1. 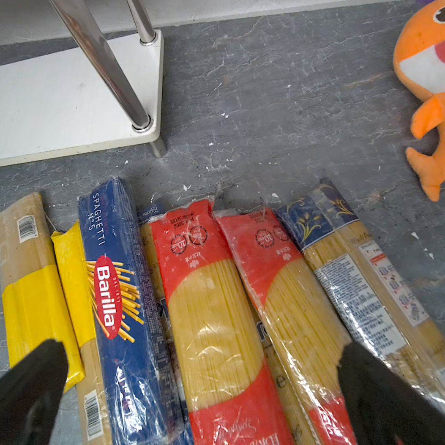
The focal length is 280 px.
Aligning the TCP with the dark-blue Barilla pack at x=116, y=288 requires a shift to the left.
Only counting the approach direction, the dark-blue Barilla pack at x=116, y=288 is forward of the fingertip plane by sixteen centimetres.
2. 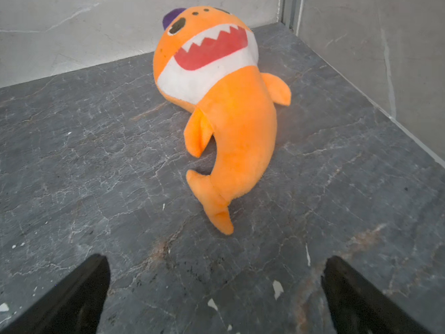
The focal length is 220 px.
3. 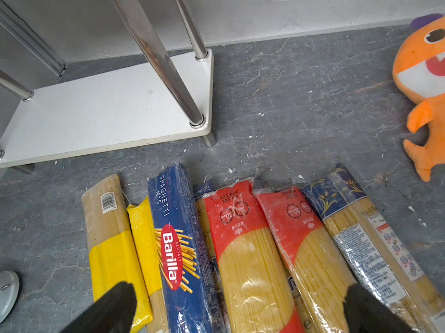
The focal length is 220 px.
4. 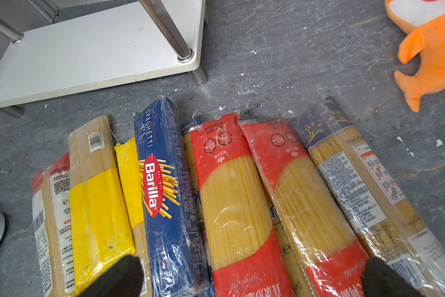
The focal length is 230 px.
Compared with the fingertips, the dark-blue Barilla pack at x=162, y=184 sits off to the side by twelve centimetres left.
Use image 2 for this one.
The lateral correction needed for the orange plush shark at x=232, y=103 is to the right.
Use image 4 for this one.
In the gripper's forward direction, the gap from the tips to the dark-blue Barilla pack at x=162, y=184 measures eighteen centimetres.
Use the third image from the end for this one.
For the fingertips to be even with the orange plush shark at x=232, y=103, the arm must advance thirteen centimetres.
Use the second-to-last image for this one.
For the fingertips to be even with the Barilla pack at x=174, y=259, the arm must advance fifteen centimetres.
